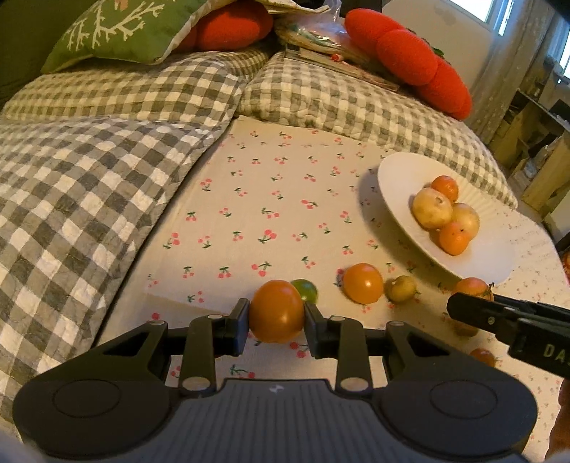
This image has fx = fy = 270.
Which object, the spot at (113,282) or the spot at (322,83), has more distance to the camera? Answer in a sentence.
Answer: The spot at (322,83) lies farther out.
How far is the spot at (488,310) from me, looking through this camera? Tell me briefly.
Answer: 0.116 meters.
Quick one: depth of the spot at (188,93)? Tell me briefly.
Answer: 0.300 meters.
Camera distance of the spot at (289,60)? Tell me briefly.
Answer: 0.445 meters.
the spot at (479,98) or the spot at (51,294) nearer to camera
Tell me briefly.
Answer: Looks like the spot at (51,294).
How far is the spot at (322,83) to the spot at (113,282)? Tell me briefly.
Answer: Around 0.390 meters.
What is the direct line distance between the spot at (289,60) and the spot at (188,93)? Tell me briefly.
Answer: Straight line: 0.249 meters.
